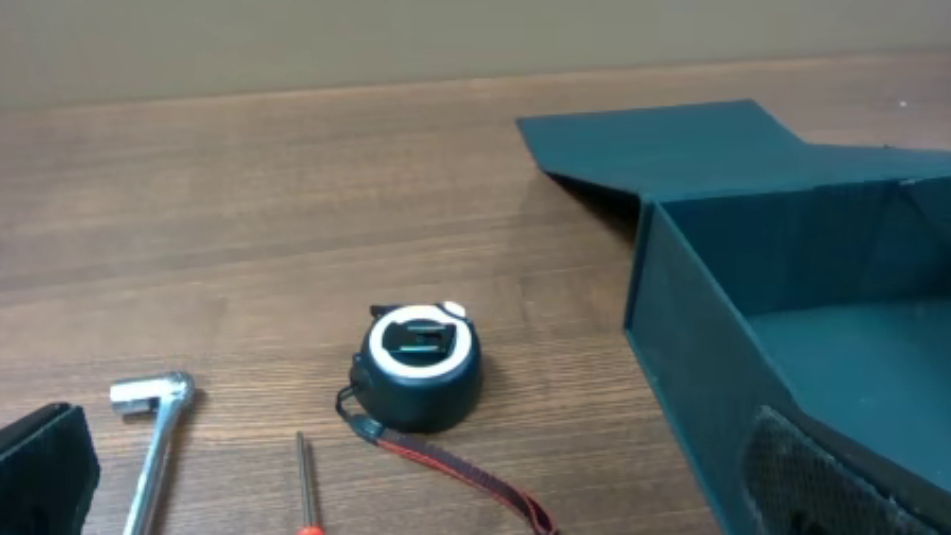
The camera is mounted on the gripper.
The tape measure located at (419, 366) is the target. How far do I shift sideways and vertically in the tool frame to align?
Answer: 2 millimeters to the left, 121 millimeters down.
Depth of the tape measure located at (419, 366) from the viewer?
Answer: 290 millimeters.
